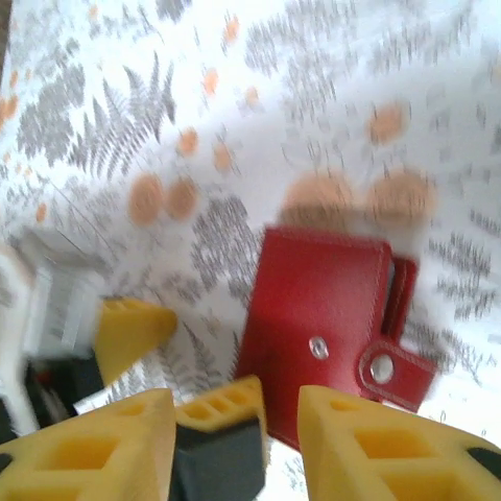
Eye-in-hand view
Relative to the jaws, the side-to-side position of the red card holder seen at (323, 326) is four centimetres right.
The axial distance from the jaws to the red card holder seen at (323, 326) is eight centimetres.
